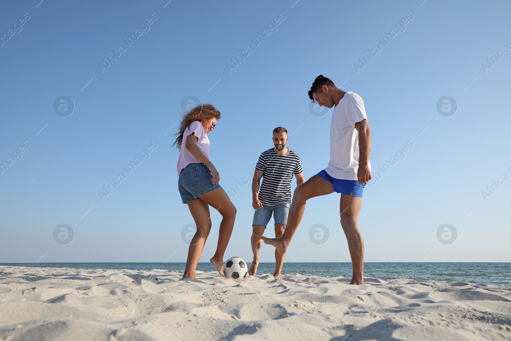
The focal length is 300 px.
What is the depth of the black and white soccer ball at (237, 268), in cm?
370.1
